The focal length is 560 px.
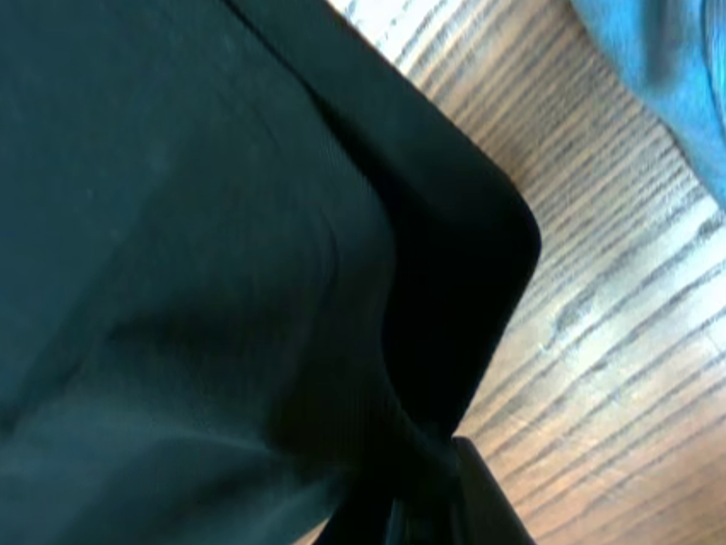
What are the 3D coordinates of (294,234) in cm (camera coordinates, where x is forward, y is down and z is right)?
(15.3, -1.0, -1.8)

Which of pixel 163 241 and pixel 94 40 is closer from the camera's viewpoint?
pixel 94 40

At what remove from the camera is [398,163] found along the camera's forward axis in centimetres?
13.8

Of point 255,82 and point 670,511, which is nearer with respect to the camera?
point 255,82

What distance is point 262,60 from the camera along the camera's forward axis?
0.441ft

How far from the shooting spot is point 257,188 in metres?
0.150

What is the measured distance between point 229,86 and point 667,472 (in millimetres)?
176

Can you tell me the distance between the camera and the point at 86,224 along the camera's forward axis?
0.165m

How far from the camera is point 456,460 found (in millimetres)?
80

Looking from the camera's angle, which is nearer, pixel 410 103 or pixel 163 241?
pixel 410 103

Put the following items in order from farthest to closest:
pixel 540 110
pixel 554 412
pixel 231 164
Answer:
pixel 554 412, pixel 231 164, pixel 540 110

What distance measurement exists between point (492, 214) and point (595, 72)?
4.1 centimetres

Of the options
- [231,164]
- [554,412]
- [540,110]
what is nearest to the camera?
[540,110]

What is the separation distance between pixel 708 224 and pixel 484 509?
105 mm

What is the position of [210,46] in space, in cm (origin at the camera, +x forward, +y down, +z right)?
(13.5, -5.4, -3.6)

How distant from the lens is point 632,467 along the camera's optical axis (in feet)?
0.572

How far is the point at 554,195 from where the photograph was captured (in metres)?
0.135

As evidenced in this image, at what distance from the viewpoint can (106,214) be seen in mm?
163

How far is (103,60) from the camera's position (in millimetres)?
141

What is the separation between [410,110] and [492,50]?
0.023 m

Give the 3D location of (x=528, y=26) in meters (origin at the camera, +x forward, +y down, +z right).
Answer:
(0.118, -0.054, 0.037)

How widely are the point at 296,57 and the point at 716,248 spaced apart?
0.115m

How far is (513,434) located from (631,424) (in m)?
0.037
